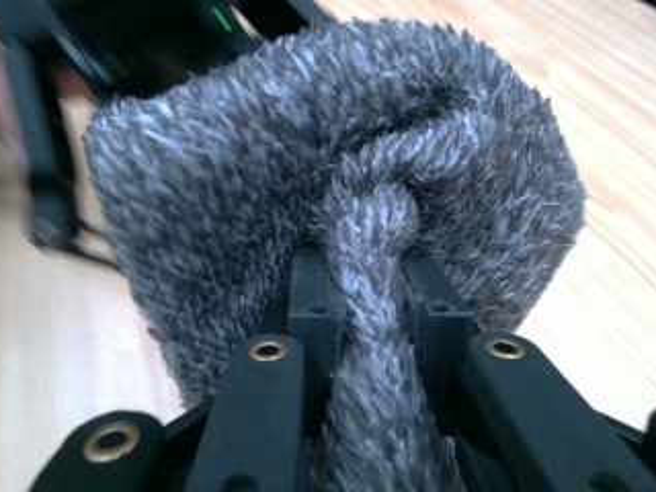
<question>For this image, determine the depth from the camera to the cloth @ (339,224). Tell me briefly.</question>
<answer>About 0.087 meters from the camera.</answer>
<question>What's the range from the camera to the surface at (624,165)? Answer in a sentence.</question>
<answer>That's 0.295 meters.</answer>
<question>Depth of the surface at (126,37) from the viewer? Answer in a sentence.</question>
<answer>It's 0.122 meters away.</answer>
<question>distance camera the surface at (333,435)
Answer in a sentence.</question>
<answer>I'd say 0.071 meters.</answer>
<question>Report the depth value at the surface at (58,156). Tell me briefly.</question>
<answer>Somewhere near 0.115 meters.</answer>
